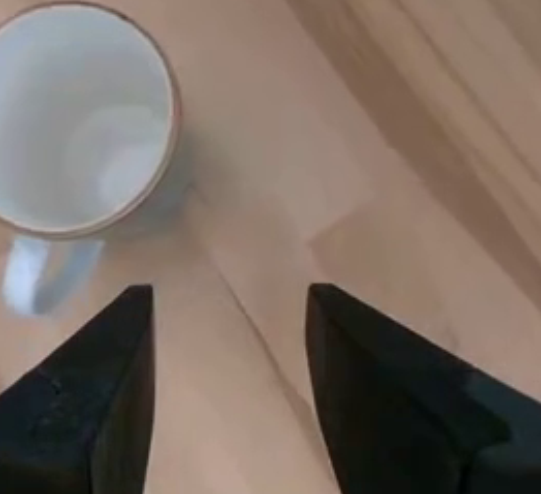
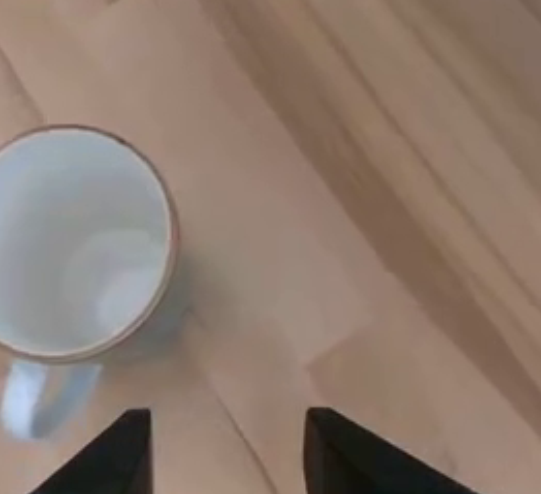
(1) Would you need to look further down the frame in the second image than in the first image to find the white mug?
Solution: yes
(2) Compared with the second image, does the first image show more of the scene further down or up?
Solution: down
